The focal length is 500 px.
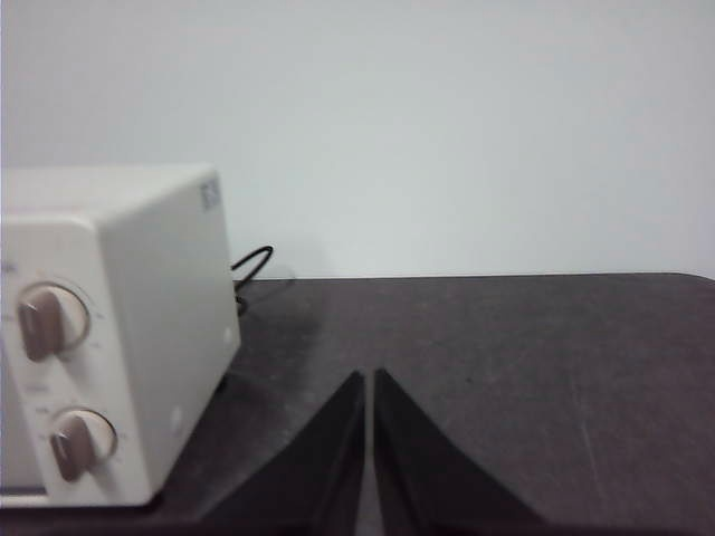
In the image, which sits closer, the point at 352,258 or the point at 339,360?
the point at 339,360

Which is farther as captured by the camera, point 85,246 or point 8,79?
point 8,79

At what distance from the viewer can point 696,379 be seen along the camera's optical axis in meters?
0.467

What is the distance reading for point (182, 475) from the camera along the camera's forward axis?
0.367 meters

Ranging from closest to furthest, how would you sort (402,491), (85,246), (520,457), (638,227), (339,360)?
1. (402,491)
2. (85,246)
3. (520,457)
4. (339,360)
5. (638,227)

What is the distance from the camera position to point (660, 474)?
0.354 meters

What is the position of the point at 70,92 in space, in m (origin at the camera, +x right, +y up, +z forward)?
(-0.394, 0.233, 0.674)

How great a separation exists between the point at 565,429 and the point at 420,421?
35.9 centimetres

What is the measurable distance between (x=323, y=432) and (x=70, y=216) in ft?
0.720

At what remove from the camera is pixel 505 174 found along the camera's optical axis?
0.690 metres

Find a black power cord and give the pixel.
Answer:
[266, 250]

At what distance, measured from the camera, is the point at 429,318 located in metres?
0.609

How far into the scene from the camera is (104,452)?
0.288m

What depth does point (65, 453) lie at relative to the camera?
10.57 inches

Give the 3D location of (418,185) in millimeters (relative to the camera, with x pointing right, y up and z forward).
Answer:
(72, 112, 700)

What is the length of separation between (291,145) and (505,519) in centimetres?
66.3

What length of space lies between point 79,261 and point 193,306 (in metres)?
0.121

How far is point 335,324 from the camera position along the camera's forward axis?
60.4 centimetres
